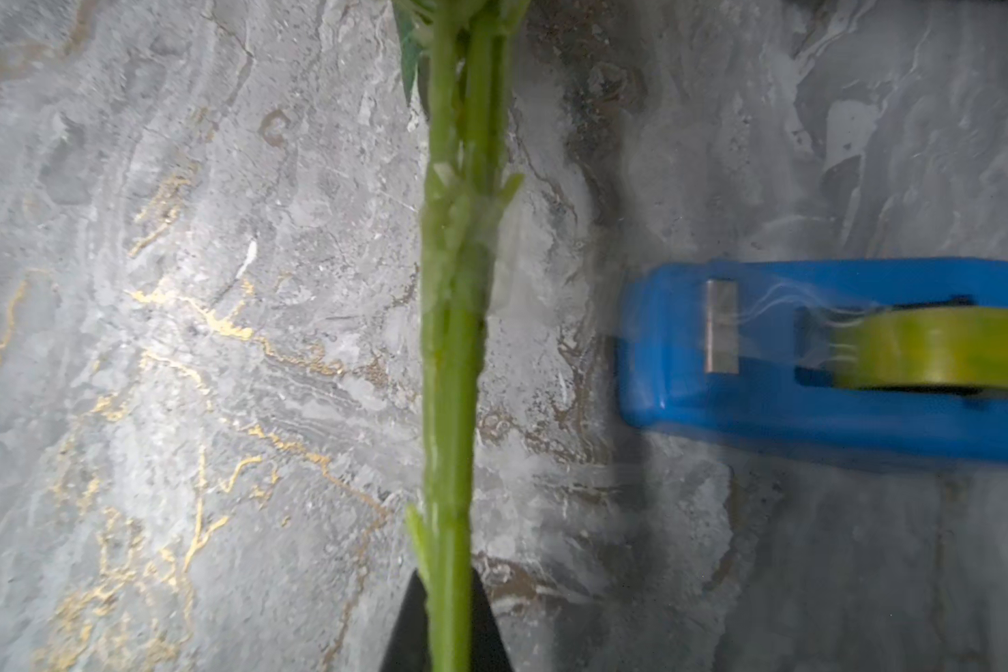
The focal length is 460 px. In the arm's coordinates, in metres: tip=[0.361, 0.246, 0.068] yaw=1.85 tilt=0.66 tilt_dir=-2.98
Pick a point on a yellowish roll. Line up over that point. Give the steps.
Yellowish roll: pixel (981, 350)
Going straight down, the gripper lands at: (431, 534)
Offset right in the image ≈ 0.132 m
Offset up in the image ≈ 0.052 m
Image right, in the arm's axes = (cos(yaw), sin(yaw)) = (cos(1.85), sin(1.85)) = (-0.276, 0.961)
Image up, in the arm's axes = (-sin(yaw), cos(yaw)) = (-0.961, -0.276)
Move = offset right × image right + offset up × image up = 0.132 × (-0.276, 0.961) + 0.052 × (-0.961, -0.276) = (-0.086, 0.112) m
Target = tip + move = (0.361, 0.246) + (-0.086, 0.112) = (0.275, 0.358) m
Distance to move = √((-0.086)² + 0.112²) = 0.141 m
Lined up before the move (within 0.02 m)? 0.141 ≥ 0.02, so no
